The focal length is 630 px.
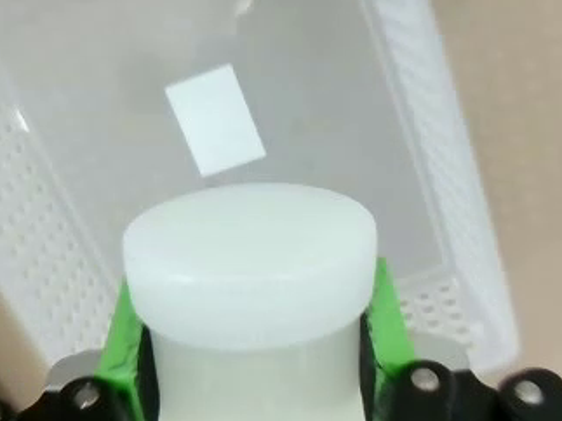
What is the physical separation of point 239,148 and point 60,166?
0.317 ft

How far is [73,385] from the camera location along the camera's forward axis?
0.358ft

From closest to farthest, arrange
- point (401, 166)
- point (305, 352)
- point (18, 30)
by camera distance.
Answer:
point (305, 352)
point (18, 30)
point (401, 166)

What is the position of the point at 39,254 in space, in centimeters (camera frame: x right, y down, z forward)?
(-12.0, 2.3, 29.7)

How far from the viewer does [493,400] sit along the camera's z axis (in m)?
0.103

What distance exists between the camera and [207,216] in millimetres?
136

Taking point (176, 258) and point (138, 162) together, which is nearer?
point (176, 258)

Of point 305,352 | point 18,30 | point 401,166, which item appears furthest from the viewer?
point 401,166

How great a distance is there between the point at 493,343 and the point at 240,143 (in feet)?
0.526

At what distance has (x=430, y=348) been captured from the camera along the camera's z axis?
12.2 centimetres

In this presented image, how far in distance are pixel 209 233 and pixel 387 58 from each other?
7.87 inches

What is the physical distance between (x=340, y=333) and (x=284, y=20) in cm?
20.5

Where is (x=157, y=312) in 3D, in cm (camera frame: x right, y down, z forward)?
(-2.4, 2.0, 12.1)

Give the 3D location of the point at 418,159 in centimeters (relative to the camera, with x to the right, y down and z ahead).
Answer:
(7.2, -2.6, 32.2)

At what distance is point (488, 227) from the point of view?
10.24 inches

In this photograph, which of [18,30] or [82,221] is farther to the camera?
[82,221]

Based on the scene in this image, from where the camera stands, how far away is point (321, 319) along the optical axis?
0.119 meters

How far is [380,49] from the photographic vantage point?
0.979 ft

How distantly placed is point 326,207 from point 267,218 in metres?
0.014

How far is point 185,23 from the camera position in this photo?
29.2 cm

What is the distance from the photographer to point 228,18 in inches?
11.49

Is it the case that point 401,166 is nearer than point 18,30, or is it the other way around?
point 18,30

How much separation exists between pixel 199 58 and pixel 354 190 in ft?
0.346
